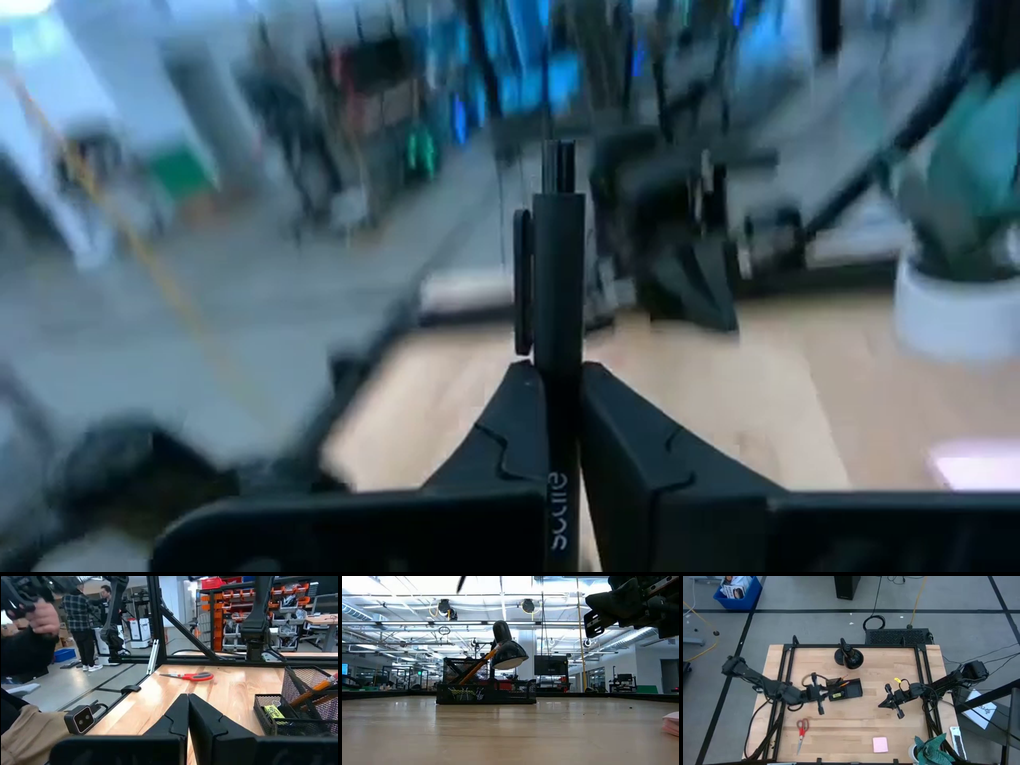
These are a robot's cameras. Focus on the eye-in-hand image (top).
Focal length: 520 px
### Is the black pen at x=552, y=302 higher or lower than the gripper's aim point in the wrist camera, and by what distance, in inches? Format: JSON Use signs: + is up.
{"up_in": 0.8}

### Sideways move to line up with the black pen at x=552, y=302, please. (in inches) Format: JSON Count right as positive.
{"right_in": -0.1}

